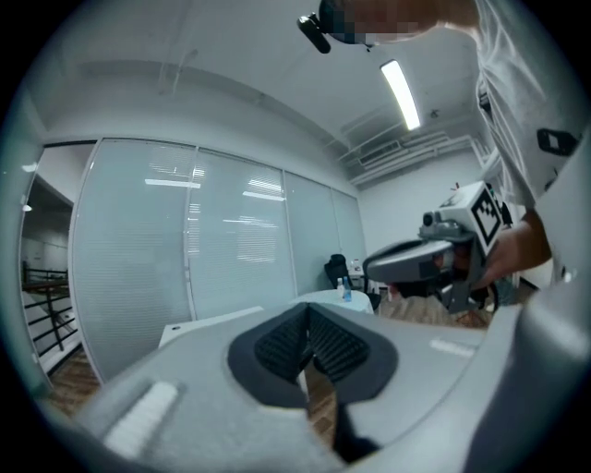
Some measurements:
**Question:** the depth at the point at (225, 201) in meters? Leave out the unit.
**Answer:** 1.43

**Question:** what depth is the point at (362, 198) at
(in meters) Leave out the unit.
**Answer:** 3.46

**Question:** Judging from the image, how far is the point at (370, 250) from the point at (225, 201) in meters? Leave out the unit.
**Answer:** 3.24

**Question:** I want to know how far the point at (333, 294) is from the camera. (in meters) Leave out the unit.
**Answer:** 1.55

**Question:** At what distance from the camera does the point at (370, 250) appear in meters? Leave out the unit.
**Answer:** 3.21

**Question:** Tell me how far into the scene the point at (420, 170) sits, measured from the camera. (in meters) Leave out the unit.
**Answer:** 2.39

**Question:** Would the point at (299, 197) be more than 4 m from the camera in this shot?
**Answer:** no

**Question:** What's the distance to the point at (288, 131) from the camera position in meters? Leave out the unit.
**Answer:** 2.21

